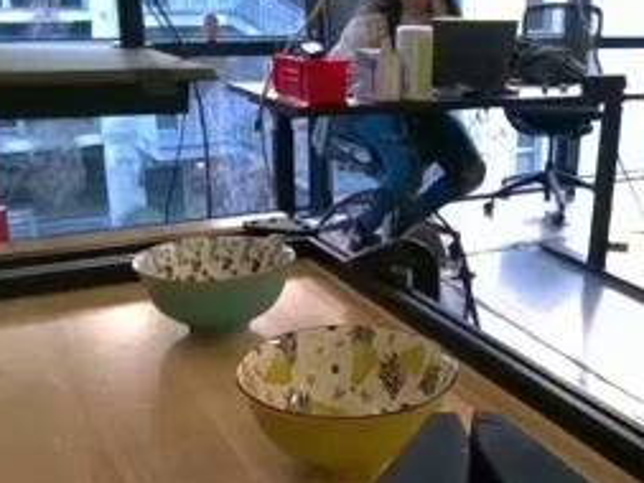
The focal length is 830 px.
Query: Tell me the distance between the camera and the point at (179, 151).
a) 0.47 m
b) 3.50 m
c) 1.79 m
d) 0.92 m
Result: b)
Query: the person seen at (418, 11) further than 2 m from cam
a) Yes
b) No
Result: a)
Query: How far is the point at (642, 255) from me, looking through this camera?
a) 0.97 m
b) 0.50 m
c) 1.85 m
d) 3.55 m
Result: d)
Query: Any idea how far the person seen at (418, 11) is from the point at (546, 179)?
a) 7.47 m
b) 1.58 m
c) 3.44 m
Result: b)
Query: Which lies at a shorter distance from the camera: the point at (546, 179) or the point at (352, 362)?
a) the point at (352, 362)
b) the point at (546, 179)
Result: a)
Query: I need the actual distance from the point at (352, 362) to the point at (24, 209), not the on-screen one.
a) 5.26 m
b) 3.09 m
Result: b)
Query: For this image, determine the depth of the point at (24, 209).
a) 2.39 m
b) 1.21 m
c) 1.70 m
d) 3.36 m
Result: d)
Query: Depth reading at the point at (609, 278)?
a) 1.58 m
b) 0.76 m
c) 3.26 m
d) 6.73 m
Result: c)
